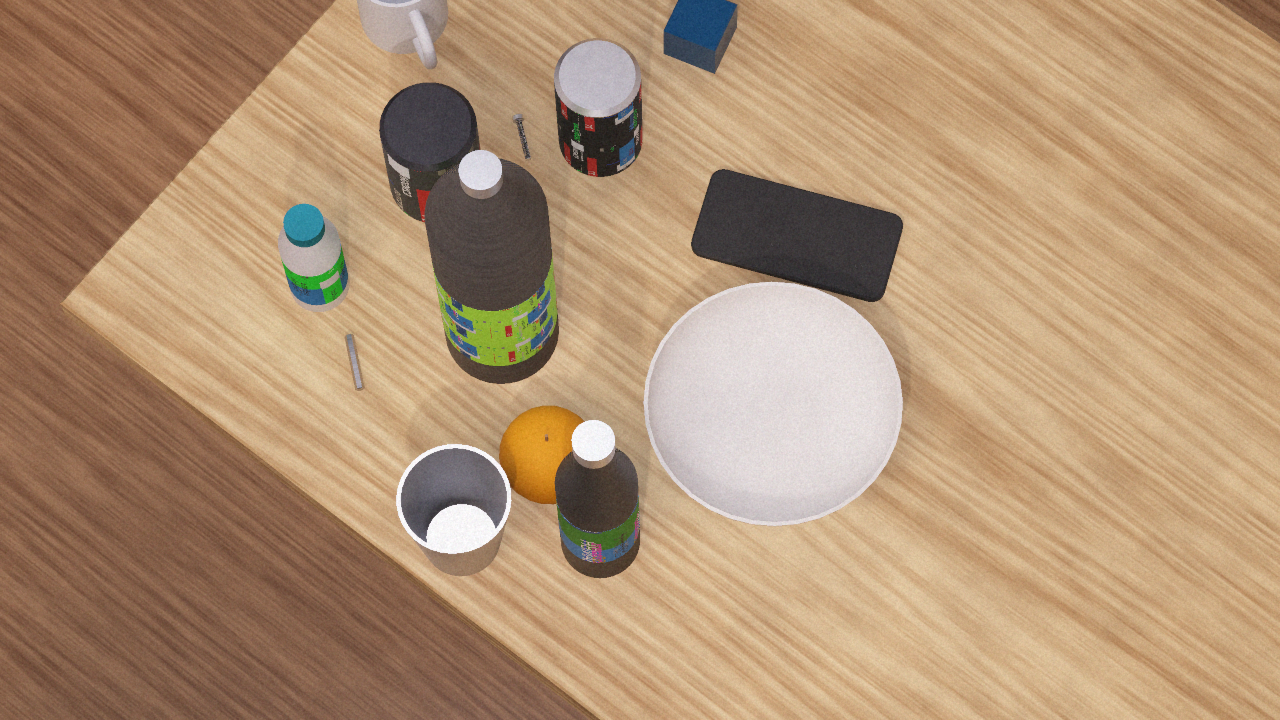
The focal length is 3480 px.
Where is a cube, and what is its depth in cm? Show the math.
Location: (700, 32)
Edges: (670, 16), (730, 40)
Apparent size = √((730 - 670)² + (40 - 16)²) = 65 px
Real size ≈ 5.1 cm
Distance from the camera = focal length · real size / apparent size = 3480 · 5.1 / 65 = 273.0 cm
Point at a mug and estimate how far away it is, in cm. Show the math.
Location: (405, 26)
Edges: (366, 35), (440, 35)
Apparent size = 440 - 366 = 74 px
Real size ≈ 5.8 cm
Distance from the camera = focal length · real size / apparent size = 3480 · 5.8 / 74 = 272.8 cm
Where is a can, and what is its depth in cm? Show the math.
Location: (599, 107)
Edges: (556, 108), (641, 106)
Apparent size = √((641 - 556)² + (108 - 106)²) = 85 px
Real size ≈ 6.5 cm
Distance from the camera = focal length · real size / apparent size = 3480 · 6.5 / 85 = 266.1 cm
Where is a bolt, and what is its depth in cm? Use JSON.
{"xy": [524, 144], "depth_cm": 273.8}
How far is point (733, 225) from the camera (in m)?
2.710
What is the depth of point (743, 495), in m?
2.630
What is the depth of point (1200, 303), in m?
2.692
